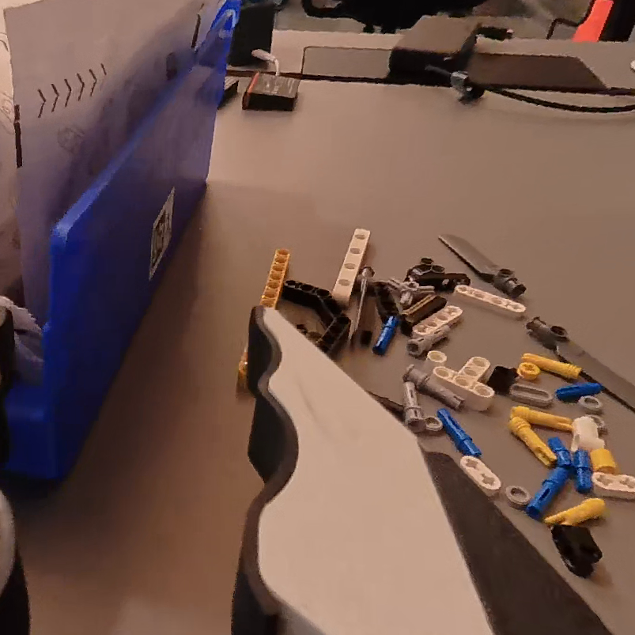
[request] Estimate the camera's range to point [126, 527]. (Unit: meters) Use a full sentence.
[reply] The distance from the camera to point [126, 527] is 0.195 m.
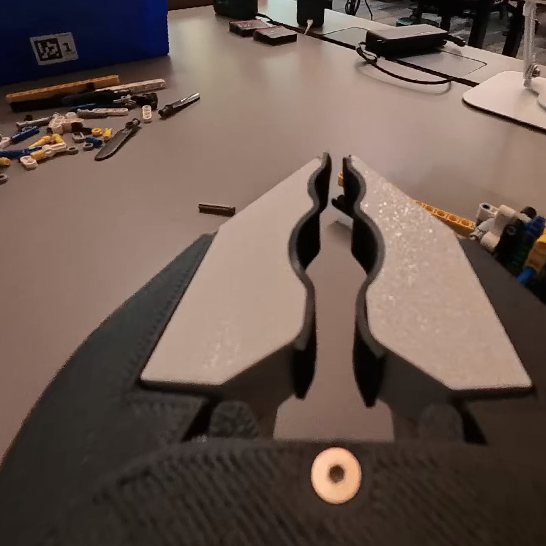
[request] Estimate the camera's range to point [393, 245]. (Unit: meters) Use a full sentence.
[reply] The distance from the camera to point [393, 245] is 0.090 m.
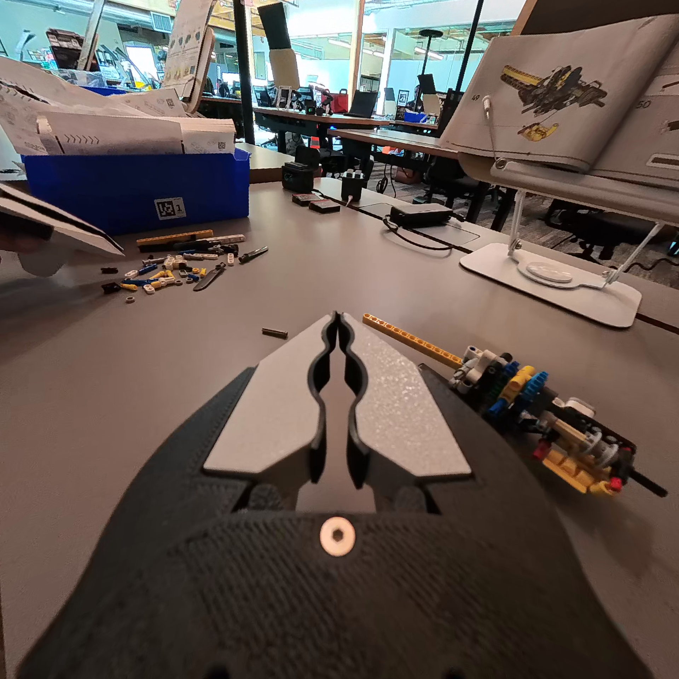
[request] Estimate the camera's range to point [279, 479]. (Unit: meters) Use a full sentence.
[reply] The distance from the camera to point [279, 479] is 0.066 m.
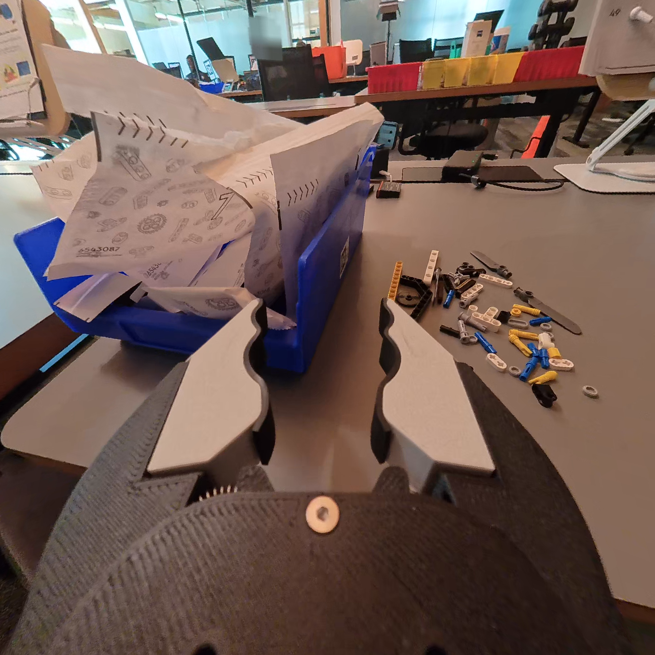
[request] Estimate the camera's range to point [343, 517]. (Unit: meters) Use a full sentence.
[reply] The distance from the camera to point [343, 517] is 0.051 m.
